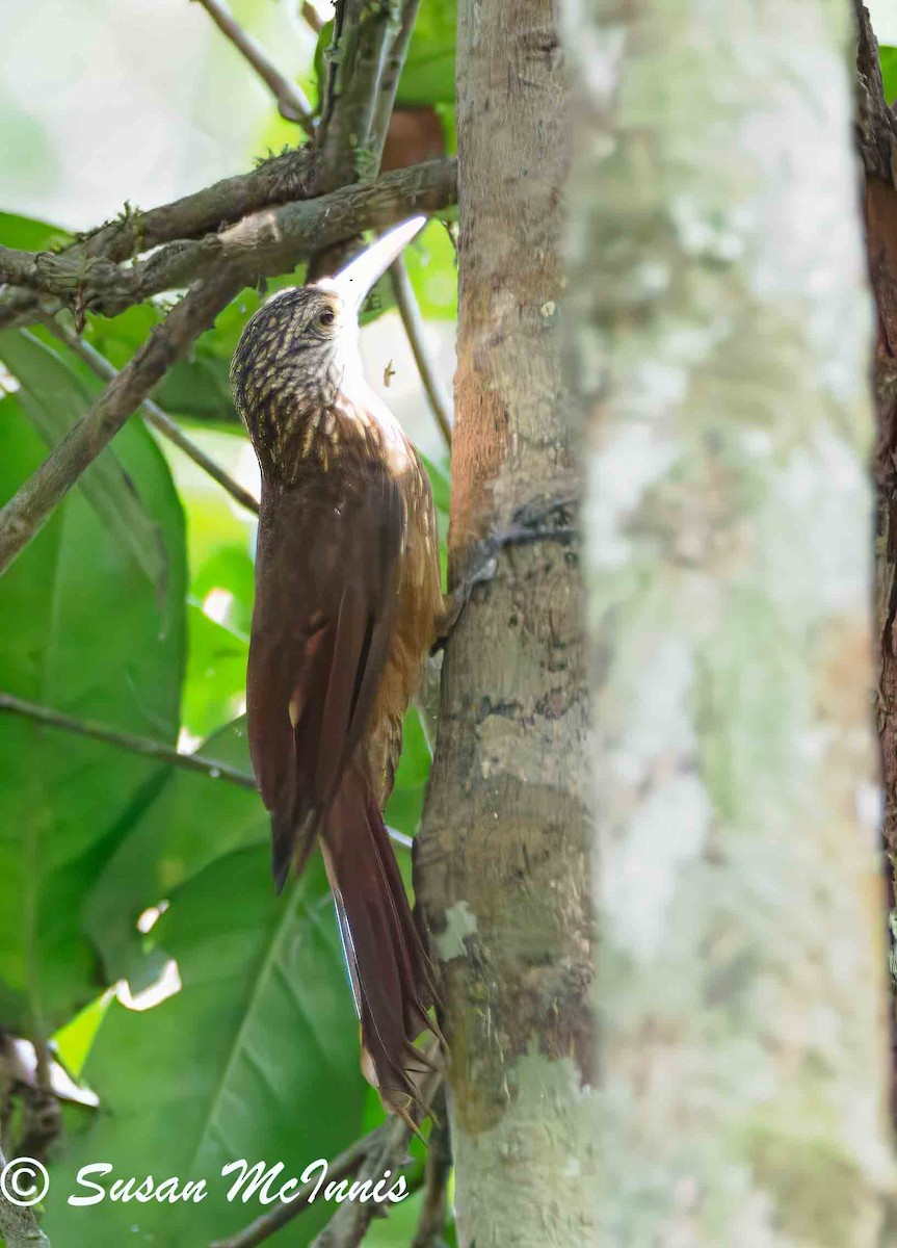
What distance separates the woodcreeper bird @ (x=337, y=635) from the camera?
Answer: Roughly 531 millimeters from the viewpoint.
i wonder if the woodcreeper bird @ (x=337, y=635) is wider than 20 millimeters
Write 1 for yes and 0 for no.
Answer: 1
